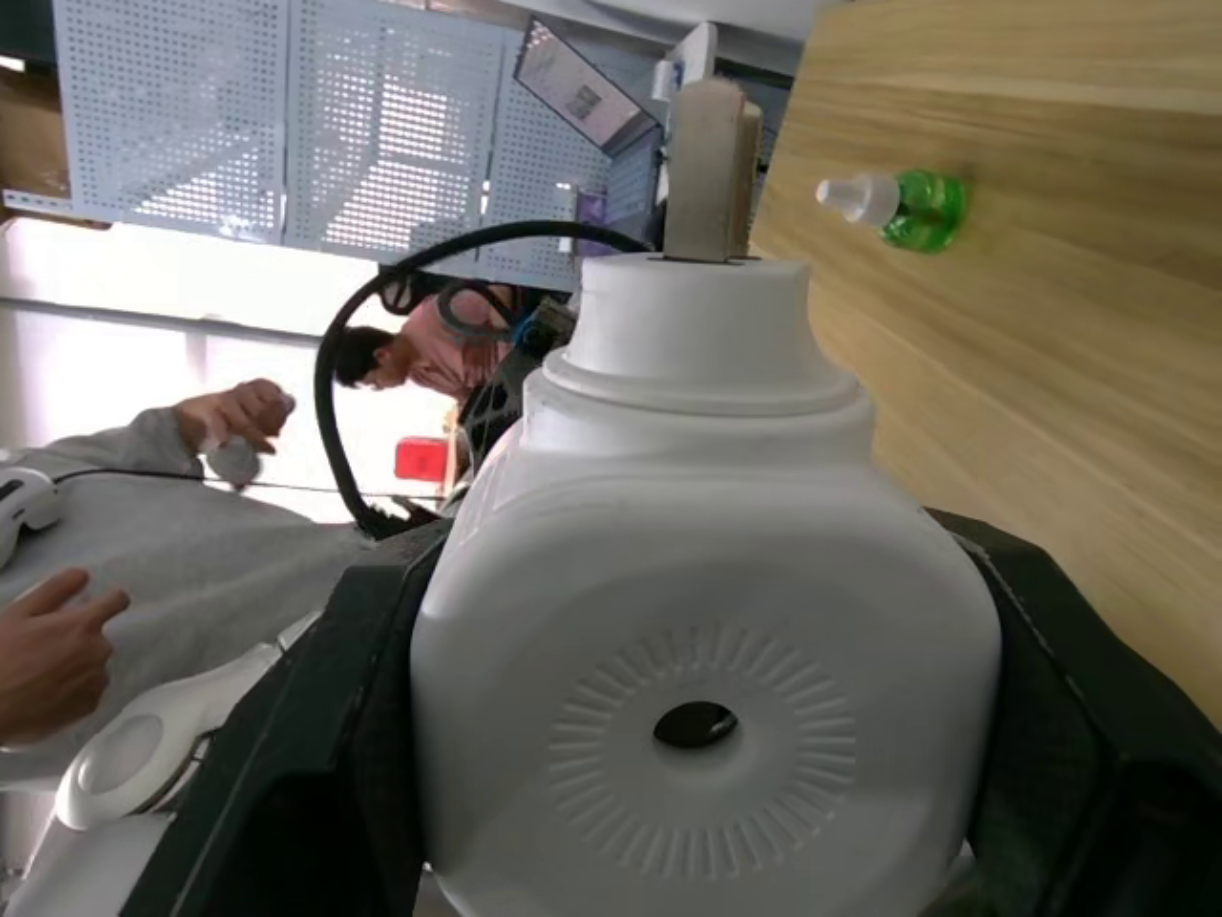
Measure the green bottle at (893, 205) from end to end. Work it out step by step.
True size ≈ 8.3 cm
Edge pixels: (817, 190), (963, 219)
Size in the image = sqrt((963 - 817)^2 + (219 - 190)^2) = 149 px
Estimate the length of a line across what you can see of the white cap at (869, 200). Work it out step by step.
True size ≈ 4.3 cm
Edge pixels: (818, 200), (898, 200)
Size in the image = 898 - 818 = 80 px
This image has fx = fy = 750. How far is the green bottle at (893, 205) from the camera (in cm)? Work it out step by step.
Distance = focal length * true size / size in the image = 750 * 8.3 / 149 = 41.8 cm
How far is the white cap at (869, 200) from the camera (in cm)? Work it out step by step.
Distance = focal length * true size / size in the image = 750 * 4.3 / 80 = 40.3 cm
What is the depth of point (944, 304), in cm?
41.3
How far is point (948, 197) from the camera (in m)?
0.406
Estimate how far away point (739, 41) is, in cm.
100.4
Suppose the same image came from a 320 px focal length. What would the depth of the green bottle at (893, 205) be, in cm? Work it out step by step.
Distance = focal length * true size / size in the image = 320 * 8.3 / 149 = 17.8 cm
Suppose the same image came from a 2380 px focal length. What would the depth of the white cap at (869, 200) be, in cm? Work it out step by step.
Distance = focal length * true size / size in the image = 2380 * 4.3 / 80 = 127.9 cm
